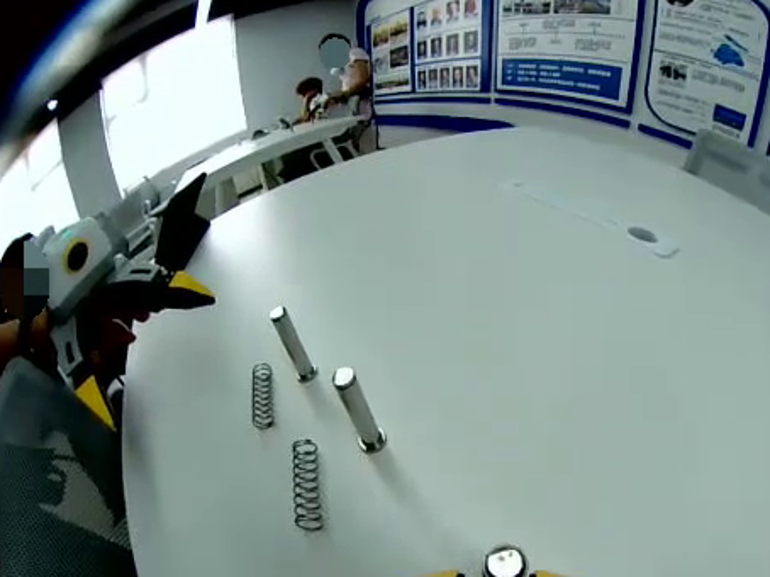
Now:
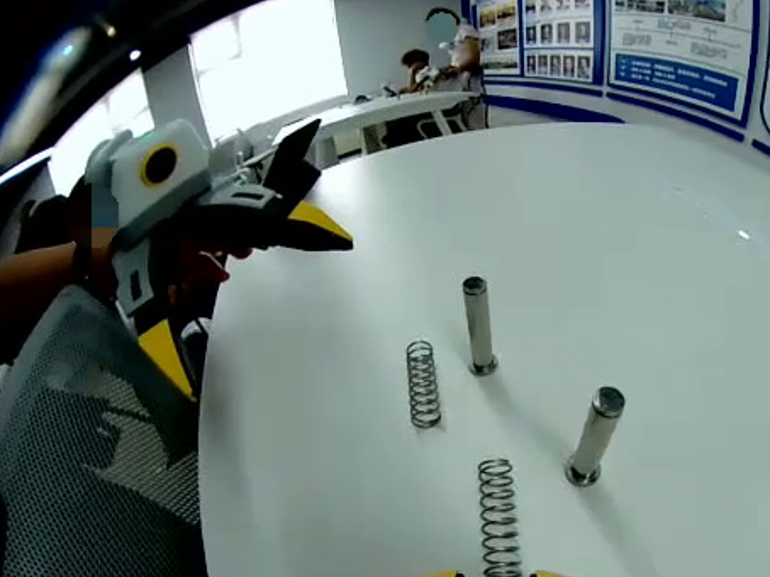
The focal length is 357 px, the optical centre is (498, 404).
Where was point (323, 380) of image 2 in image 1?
[203, 407]
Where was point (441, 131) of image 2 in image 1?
[333, 159]
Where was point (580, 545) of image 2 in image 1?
[371, 498]
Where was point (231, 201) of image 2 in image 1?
[129, 277]
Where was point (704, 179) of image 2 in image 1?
[556, 170]
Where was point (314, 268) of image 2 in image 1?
[199, 318]
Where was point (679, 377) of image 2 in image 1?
[468, 354]
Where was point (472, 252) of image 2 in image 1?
[314, 283]
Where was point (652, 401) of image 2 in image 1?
[438, 378]
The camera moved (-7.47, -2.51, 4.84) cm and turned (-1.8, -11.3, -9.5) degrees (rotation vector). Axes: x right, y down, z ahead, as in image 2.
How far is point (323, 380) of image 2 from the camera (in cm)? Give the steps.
In image 1: (203, 407)
Lens distortion: too large to triangulate
Estimated depth ≈ 20.3 cm
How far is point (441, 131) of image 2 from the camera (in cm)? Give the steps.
In image 1: (333, 159)
Lens distortion: too large to triangulate
Estimated depth ≈ 163.1 cm
